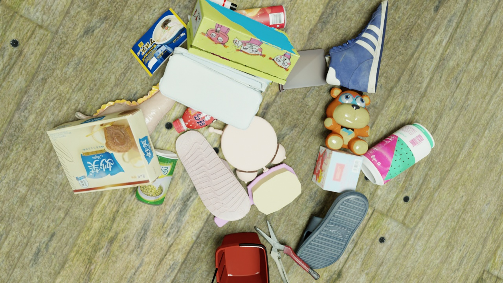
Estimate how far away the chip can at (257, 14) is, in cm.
81.4
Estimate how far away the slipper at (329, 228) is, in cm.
88.0
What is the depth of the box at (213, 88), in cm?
77.3
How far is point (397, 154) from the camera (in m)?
0.834
